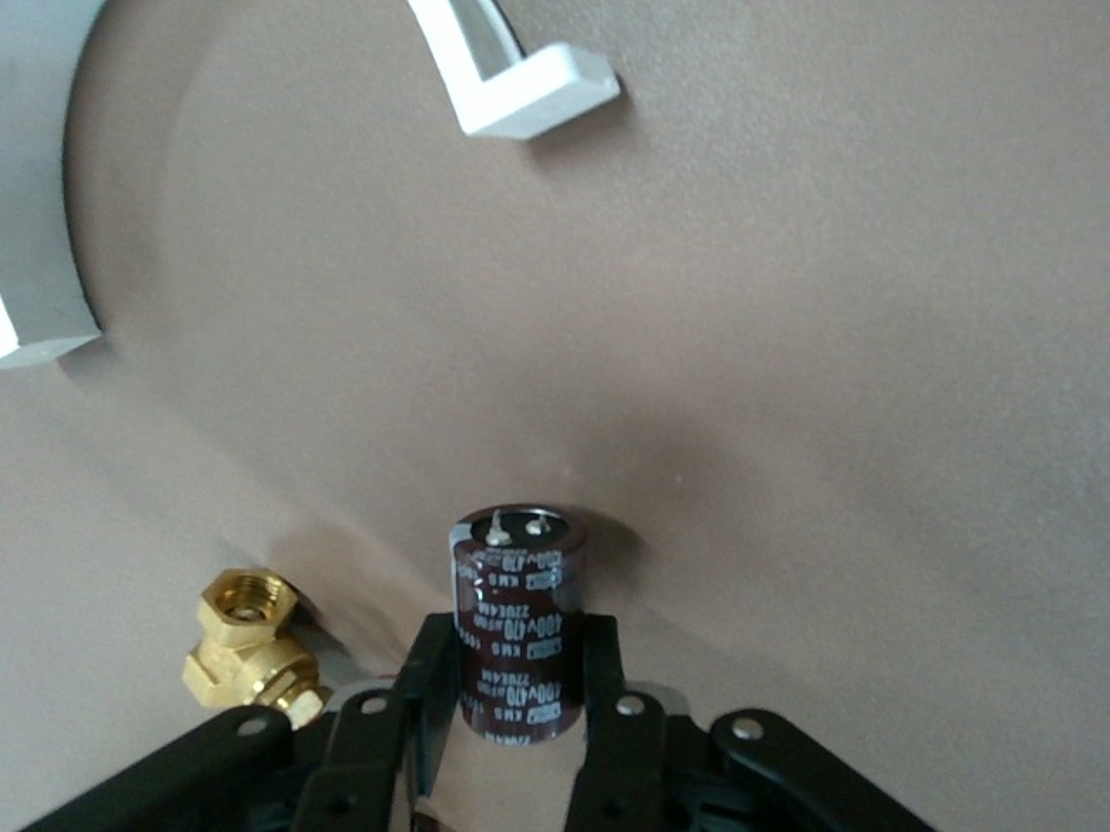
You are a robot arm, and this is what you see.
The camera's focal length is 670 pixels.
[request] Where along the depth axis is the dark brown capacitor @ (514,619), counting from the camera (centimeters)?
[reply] 13.7 centimeters
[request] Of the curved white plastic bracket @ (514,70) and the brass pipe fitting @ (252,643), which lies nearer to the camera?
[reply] the curved white plastic bracket
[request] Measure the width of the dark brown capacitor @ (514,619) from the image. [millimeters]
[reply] 27 millimeters
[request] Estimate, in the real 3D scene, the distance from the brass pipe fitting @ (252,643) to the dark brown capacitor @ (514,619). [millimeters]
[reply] 98 millimeters
